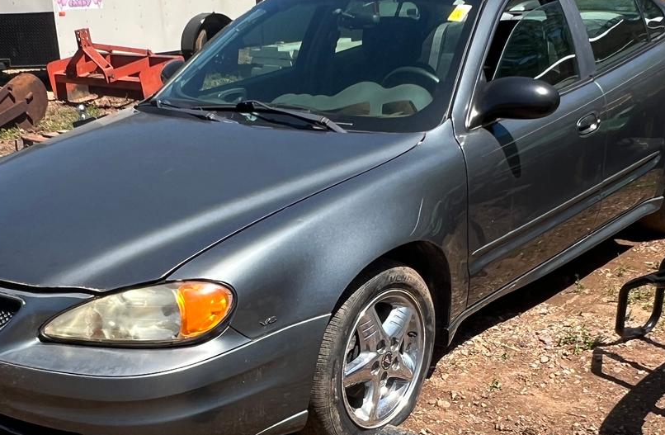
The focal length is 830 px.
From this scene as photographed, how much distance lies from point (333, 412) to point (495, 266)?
3.63 ft

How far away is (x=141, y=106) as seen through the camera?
4.07 m

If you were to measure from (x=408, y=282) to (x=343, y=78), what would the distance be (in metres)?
1.05

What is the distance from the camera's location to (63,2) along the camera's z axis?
12.4 metres

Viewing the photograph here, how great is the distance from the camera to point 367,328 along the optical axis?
10.0 ft

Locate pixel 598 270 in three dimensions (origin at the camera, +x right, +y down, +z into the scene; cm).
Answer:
(156, 31, 501)

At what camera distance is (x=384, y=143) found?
3.26 metres

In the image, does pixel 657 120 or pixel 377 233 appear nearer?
pixel 377 233

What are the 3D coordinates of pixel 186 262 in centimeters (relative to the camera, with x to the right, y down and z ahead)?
(-45, 14, 256)

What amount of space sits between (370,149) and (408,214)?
30 centimetres

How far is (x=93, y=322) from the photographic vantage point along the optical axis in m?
2.49

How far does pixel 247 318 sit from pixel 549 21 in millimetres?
2371

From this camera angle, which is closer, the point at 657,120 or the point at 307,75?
the point at 307,75

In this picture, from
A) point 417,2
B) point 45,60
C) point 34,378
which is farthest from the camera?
point 45,60

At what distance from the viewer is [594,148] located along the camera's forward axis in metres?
4.15

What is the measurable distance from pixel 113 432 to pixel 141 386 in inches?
7.7

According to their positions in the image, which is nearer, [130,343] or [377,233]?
[130,343]

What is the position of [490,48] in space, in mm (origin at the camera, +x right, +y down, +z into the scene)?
(687, -737, 3700)

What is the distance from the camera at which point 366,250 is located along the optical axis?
2911 mm

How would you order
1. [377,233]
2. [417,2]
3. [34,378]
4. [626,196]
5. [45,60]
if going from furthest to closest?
[45,60], [626,196], [417,2], [377,233], [34,378]

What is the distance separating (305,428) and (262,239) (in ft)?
2.48

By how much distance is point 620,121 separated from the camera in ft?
14.2

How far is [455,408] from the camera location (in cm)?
352
